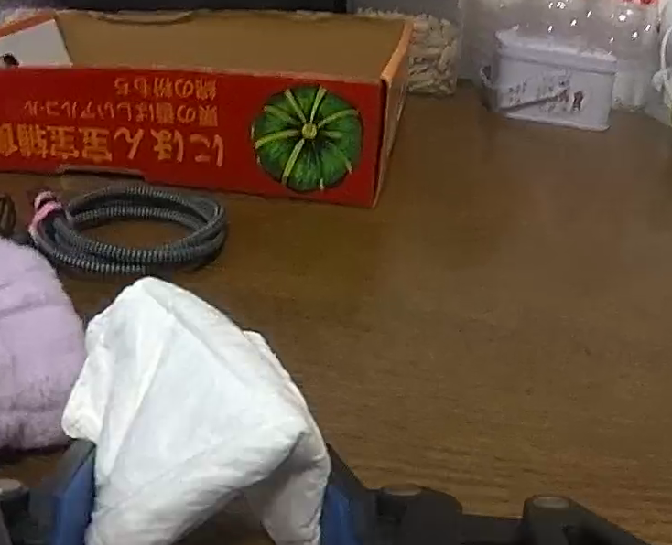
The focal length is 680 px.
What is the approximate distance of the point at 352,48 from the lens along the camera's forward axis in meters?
0.532

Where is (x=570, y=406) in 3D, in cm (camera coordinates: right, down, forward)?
(8.6, 4.7, 23.3)

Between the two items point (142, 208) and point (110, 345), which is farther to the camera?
point (142, 208)

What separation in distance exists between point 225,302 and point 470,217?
153mm

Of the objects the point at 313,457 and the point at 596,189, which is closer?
the point at 313,457

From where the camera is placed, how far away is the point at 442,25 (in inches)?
21.58

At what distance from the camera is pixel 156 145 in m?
0.361

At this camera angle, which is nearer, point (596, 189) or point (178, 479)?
point (178, 479)

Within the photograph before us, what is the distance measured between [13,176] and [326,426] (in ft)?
0.912

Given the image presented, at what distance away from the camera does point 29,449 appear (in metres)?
0.184

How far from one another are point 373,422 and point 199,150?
0.200m

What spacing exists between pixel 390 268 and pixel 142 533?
215 millimetres

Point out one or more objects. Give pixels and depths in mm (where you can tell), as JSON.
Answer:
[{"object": "brown wooden table", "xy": [568, 332], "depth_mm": 274}, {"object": "coiled braided cable", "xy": [129, 223]}, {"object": "red cardboard box", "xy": [146, 136], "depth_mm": 359}, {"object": "crumpled white tissue wad", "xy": [191, 423], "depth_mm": 116}]

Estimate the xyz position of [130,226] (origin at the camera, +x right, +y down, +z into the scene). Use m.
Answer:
(-0.102, -0.023, 0.327)

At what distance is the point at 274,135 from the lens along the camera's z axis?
1.139 ft

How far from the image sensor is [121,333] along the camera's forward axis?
0.457 feet

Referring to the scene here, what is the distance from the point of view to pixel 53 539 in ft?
0.287

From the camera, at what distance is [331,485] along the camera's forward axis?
112mm
